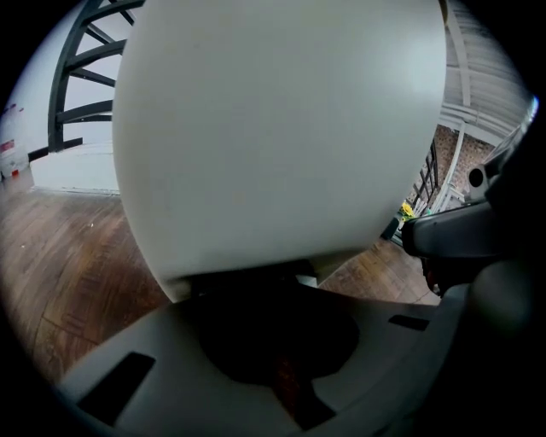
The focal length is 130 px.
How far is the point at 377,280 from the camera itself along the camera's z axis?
8.70 inches

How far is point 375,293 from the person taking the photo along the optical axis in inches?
7.45

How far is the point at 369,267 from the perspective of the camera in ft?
0.839

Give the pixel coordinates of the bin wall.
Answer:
(274,128)
